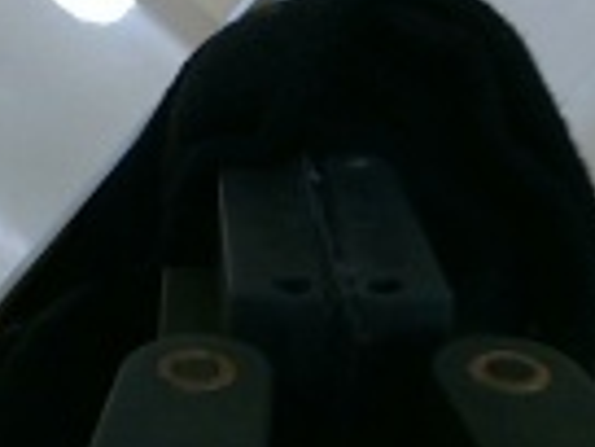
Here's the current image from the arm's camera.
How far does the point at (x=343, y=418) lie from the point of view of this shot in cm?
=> approximately 8.0 centimeters
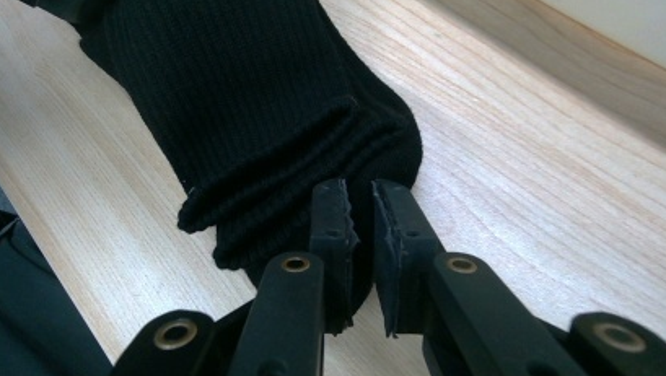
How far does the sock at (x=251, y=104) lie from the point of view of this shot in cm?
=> approximately 10.3 centimeters
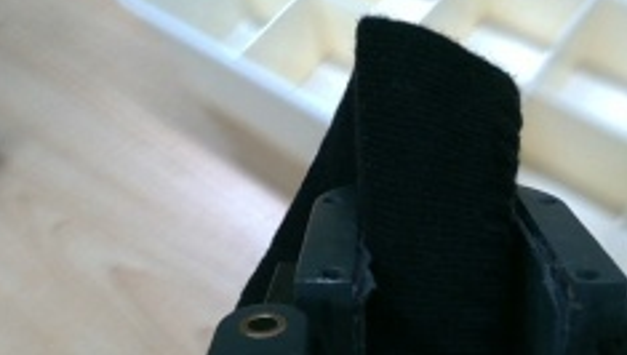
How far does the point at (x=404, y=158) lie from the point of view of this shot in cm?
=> approximately 8.4 centimeters
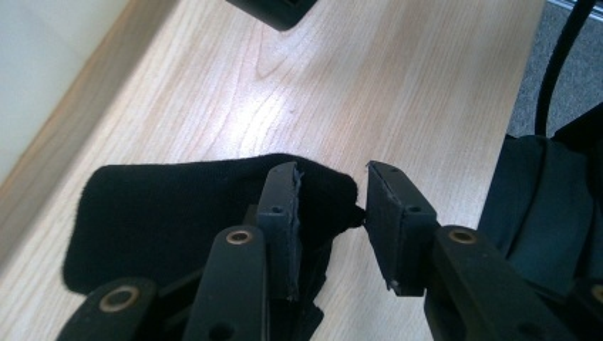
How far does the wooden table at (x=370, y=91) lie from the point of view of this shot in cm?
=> approximately 16.9 centimeters
